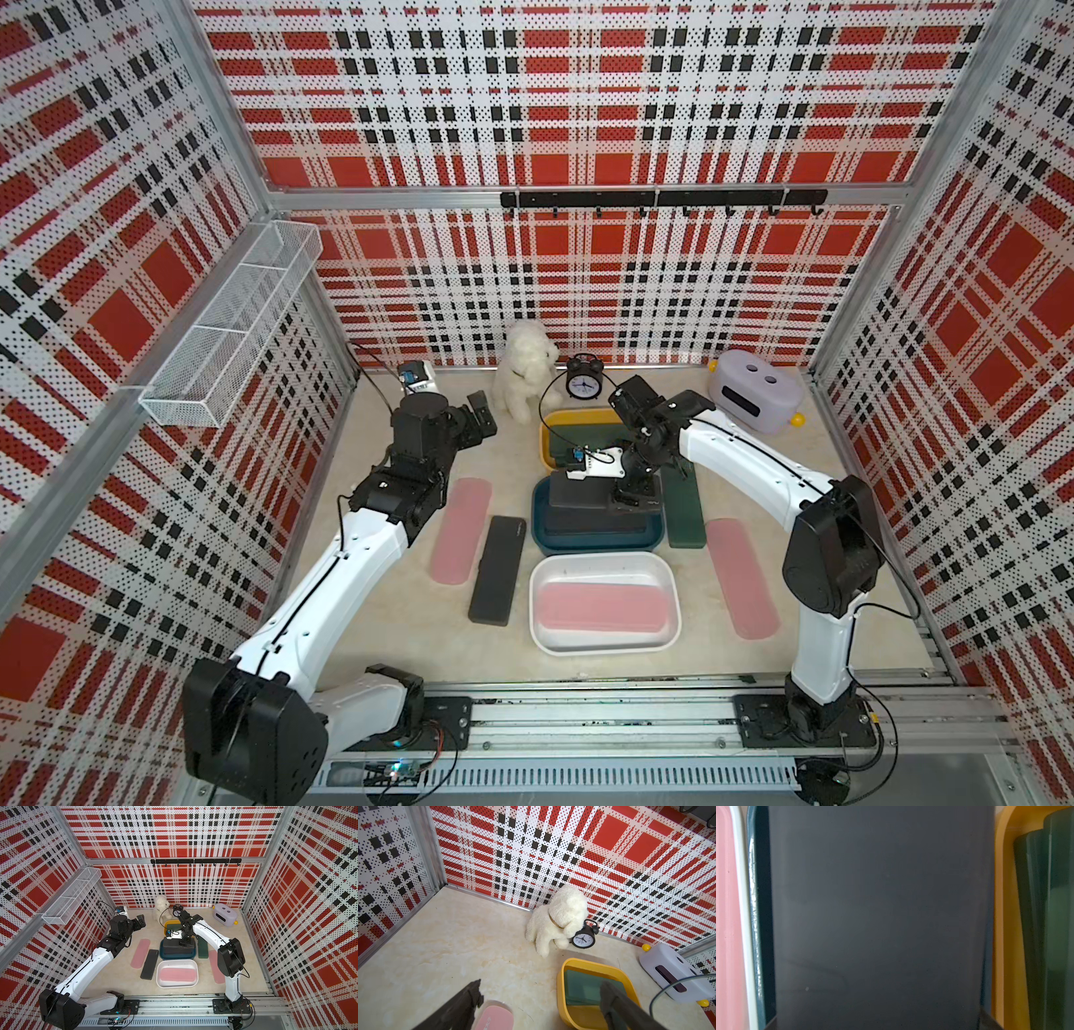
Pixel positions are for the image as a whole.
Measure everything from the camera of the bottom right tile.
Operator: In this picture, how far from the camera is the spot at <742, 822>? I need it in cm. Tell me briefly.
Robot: I'd estimate 12.9cm.
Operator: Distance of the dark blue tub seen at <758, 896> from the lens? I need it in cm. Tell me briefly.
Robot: About 13.6cm.
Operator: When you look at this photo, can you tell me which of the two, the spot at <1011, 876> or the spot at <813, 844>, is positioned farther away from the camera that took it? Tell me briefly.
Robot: The spot at <1011, 876> is further away.
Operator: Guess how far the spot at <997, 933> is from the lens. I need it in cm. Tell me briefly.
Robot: About 16.8cm from the camera.
